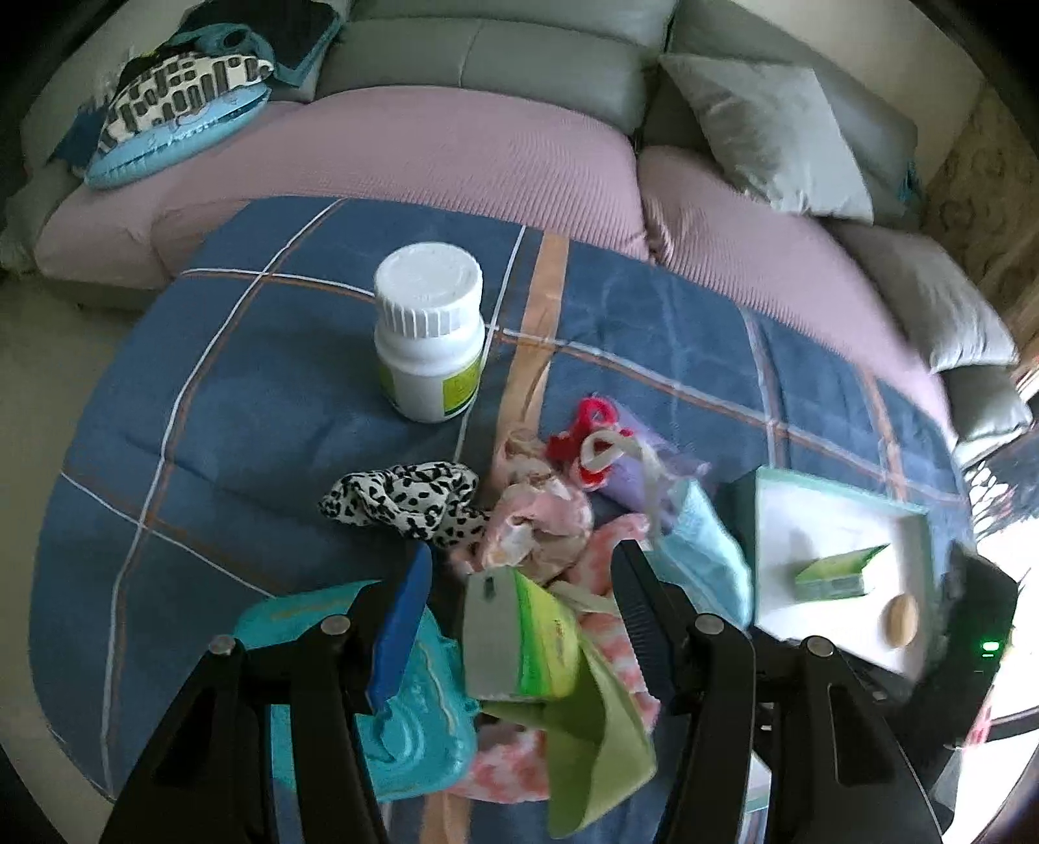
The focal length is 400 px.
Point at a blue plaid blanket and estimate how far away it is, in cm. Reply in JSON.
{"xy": [260, 402], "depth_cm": 21.6}
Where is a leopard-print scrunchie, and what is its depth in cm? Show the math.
Location: (409, 496)
Edge pixels: (341, 477), (488, 516)
Apparent size = √((488 − 341)² + (516 − 477)²) = 152 px
True size ≈ 6.7 cm
Distance from the camera = focal length × true size / apparent size = 400 × 6.7 / 152 = 17.6 cm
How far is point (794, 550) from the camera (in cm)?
23.4
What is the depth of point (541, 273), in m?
0.304
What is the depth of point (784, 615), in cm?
21.3
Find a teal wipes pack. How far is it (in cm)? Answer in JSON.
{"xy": [415, 720], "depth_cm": 10.3}
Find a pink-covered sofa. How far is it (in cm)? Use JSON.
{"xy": [454, 156], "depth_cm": 40.2}
